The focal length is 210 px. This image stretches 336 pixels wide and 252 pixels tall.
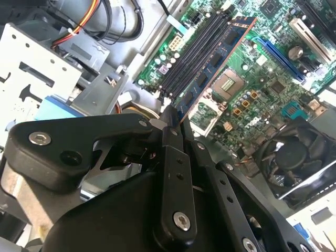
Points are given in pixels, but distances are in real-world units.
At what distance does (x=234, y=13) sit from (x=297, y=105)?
183 millimetres

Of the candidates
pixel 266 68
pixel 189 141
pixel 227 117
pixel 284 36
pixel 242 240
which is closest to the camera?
pixel 242 240

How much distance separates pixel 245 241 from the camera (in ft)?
0.21

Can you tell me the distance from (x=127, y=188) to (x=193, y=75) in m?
0.27

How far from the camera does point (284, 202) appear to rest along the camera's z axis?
0.27 metres

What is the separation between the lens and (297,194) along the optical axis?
0.838 ft

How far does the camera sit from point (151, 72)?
12.56 inches

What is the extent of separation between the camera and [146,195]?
0.07 m

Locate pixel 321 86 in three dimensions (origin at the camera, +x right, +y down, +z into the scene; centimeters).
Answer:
(24.9, -6.4, 33.2)

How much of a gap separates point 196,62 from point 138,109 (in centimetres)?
12.1

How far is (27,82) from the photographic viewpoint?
176 mm

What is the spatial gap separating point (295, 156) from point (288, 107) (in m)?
0.11

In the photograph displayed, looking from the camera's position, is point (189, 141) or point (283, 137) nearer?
point (189, 141)

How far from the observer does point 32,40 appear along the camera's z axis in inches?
6.26

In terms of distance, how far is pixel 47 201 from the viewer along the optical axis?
62 millimetres

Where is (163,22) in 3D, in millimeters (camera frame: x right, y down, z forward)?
(-7, -148, 297)

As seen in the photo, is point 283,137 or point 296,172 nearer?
point 296,172

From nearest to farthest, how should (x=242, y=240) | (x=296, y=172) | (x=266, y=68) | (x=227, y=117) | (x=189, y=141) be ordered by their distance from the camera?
(x=242, y=240) < (x=189, y=141) < (x=296, y=172) < (x=266, y=68) < (x=227, y=117)

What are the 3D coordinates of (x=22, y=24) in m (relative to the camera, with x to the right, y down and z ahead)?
(-0.154, -0.108, 0.218)

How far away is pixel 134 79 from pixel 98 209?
0.29m

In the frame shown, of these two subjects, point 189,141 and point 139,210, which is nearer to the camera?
point 139,210

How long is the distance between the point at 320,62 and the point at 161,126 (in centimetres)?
30.8

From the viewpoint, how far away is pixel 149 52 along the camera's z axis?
31.3 cm
